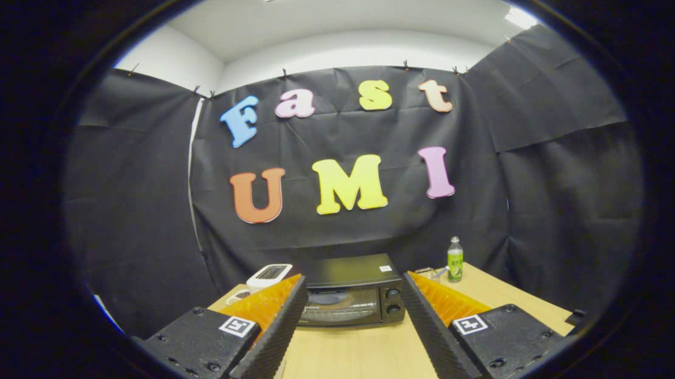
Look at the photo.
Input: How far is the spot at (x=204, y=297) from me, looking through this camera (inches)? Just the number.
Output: 30.6
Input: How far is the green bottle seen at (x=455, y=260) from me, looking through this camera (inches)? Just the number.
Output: 22.6
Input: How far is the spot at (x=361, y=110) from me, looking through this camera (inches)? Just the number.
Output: 42.2
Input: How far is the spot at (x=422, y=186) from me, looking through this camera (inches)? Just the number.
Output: 36.3
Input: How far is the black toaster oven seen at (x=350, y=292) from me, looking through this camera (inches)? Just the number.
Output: 16.1
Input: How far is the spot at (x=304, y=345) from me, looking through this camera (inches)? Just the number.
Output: 13.1
